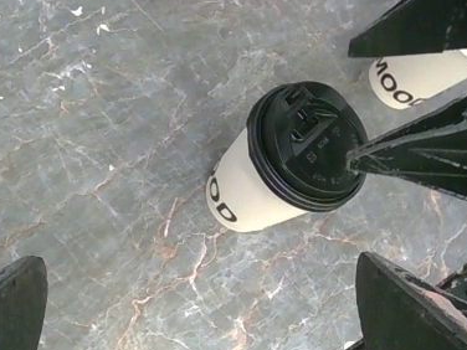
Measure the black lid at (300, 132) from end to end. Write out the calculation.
Physical size ≈ 8.6 cm
Opposite edges: (272, 90), (346, 201)
Size in the image = √((346 - 272)² + (201 - 90)²) = 133 px
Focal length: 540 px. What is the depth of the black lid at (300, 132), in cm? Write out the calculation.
Distance from the camera = focal length × physical size / size in the image = 540 × 8.6 / 133 = 34.9 cm
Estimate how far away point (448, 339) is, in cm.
9.2
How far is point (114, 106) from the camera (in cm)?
43.3
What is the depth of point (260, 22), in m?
0.529
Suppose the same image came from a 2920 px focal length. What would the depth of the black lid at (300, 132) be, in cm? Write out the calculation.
Distance from the camera = focal length × physical size / size in the image = 2920 × 8.6 / 133 = 188.8 cm
